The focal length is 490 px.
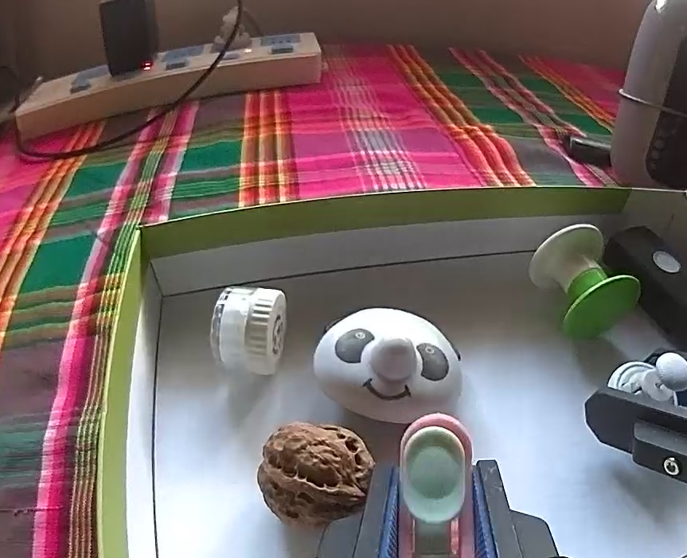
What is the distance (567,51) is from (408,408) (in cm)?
51.5

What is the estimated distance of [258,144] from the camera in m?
0.281

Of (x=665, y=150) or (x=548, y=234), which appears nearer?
(x=548, y=234)

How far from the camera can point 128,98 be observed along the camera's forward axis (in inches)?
13.10

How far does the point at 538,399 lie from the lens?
149 millimetres

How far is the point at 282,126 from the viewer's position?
30.0 centimetres

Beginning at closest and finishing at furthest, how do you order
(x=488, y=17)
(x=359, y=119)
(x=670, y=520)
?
1. (x=670, y=520)
2. (x=359, y=119)
3. (x=488, y=17)

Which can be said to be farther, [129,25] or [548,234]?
[129,25]

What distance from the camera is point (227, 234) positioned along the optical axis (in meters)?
0.174

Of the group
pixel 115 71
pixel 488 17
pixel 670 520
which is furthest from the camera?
pixel 488 17

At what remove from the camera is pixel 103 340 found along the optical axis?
174 mm

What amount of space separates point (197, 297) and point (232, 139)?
139 mm

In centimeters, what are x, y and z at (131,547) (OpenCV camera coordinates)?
(-5.5, 6.2, 9.9)

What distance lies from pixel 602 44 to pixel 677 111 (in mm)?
346

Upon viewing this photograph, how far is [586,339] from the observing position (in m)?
0.166

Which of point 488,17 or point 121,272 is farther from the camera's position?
point 488,17

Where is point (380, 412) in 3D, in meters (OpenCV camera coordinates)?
(0.010, 0.037, 0.132)

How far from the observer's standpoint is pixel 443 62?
1.367 feet

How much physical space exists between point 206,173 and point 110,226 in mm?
60

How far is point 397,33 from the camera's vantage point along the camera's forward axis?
0.472 m

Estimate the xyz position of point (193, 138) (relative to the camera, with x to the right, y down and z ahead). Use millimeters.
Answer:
(-97, -91, 295)

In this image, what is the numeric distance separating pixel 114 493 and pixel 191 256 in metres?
0.095
